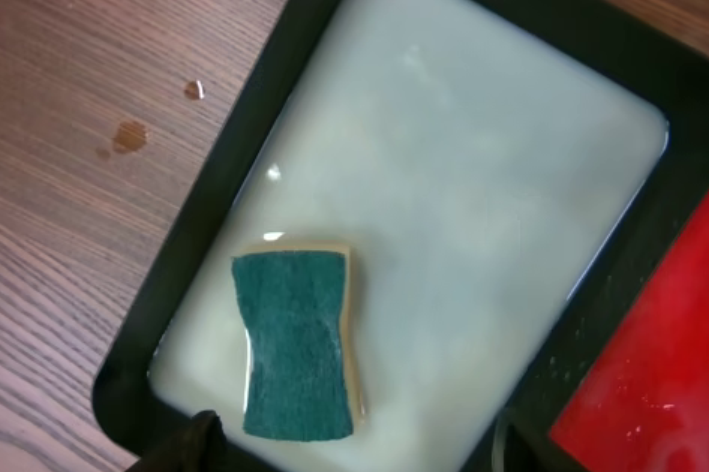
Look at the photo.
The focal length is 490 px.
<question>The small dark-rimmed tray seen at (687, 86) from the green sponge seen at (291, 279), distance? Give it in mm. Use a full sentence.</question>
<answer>distance from the small dark-rimmed tray seen at (687, 86) to the green sponge seen at (291, 279) is roughly 189 millimeters</answer>
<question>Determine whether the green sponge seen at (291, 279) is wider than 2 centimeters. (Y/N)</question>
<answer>Y</answer>
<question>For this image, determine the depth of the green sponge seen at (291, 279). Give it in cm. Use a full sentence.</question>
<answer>Along the camera's viewing axis, the green sponge seen at (291, 279) is 22.1 centimeters out.</answer>
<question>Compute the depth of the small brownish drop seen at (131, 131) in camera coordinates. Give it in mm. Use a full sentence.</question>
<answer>In camera coordinates, the small brownish drop seen at (131, 131) has a depth of 251 millimeters.</answer>
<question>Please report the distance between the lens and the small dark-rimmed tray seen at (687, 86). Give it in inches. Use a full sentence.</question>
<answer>Measured from the camera, the small dark-rimmed tray seen at (687, 86) is 8.0 inches away.</answer>
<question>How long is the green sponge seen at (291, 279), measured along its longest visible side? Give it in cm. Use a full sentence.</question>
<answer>The longest measurement of the green sponge seen at (291, 279) is around 9.1 centimeters.</answer>
